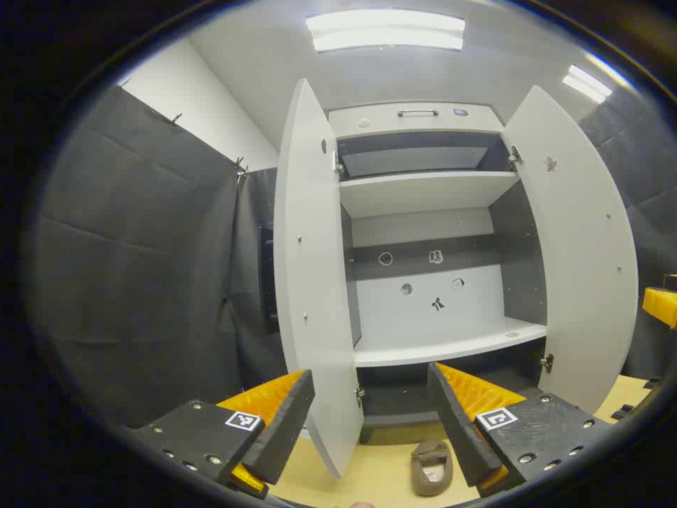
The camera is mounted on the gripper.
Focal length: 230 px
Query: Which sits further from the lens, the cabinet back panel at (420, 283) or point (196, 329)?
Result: point (196, 329)
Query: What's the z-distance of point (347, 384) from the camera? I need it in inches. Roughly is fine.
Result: 14
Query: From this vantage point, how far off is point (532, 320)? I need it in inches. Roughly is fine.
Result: 16
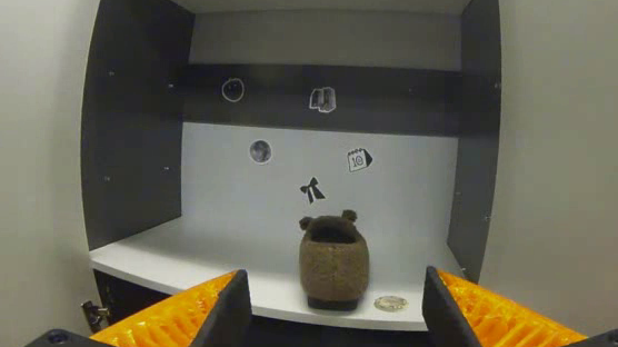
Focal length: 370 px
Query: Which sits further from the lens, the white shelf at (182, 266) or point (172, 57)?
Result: point (172, 57)
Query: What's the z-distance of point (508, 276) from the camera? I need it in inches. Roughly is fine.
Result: 10
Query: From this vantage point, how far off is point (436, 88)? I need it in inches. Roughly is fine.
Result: 21
